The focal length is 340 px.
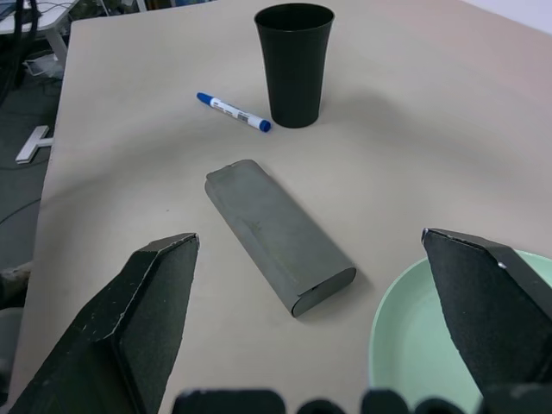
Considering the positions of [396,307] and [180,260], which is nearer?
[180,260]

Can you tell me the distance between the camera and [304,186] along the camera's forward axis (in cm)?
33.7

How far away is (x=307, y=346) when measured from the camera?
234 millimetres

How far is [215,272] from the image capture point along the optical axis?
0.912ft

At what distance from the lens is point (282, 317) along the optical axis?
0.816ft

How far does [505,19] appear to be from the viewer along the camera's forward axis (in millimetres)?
582

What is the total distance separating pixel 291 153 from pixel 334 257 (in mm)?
156

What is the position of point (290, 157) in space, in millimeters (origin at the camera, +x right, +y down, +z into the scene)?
(20, -54, 369)

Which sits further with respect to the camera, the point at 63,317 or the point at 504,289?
the point at 63,317

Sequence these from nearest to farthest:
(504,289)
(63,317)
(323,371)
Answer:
(504,289), (323,371), (63,317)

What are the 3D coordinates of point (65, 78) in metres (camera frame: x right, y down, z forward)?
(-0.330, -0.207, 0.538)

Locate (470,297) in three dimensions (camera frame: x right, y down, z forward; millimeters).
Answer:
(47, 21, 80)

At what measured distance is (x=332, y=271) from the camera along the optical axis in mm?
243

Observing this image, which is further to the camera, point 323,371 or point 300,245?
point 300,245

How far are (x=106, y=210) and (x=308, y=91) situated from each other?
0.242 metres

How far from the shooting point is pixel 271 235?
274 millimetres

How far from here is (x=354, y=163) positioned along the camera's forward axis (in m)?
0.356

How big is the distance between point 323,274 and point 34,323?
22.4cm

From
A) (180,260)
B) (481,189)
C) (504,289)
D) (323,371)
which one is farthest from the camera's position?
(481,189)

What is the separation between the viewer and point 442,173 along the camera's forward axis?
33.8 centimetres

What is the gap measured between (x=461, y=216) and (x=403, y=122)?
147mm

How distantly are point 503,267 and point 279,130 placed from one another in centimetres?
35.0

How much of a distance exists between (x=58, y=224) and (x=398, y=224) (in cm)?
31.9
